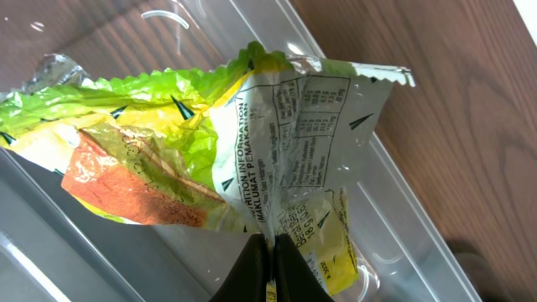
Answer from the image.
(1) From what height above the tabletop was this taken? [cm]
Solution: 20.4 cm
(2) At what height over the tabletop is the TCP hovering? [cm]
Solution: 11.2 cm
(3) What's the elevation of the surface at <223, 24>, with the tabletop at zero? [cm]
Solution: 0.0 cm
